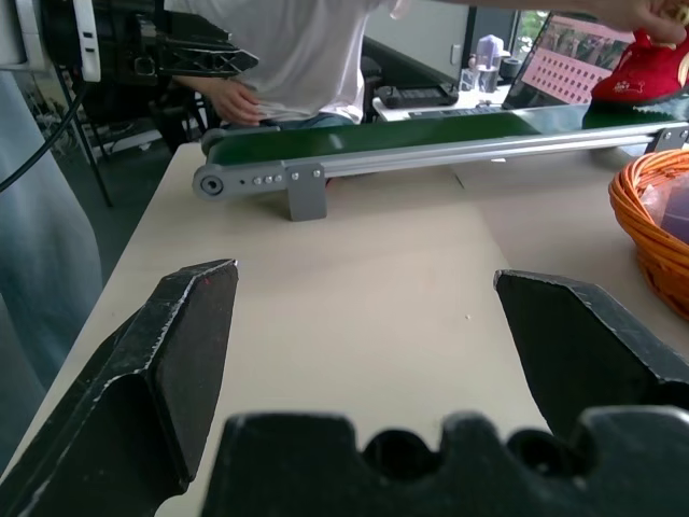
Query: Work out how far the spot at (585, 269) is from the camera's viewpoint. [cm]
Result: 34.5
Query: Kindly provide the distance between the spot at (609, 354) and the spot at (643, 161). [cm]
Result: 42.2
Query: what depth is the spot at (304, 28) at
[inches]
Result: 35.5
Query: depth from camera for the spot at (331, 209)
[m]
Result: 0.459
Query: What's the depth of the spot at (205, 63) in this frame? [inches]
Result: 13.1
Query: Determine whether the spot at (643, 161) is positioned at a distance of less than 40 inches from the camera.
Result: yep
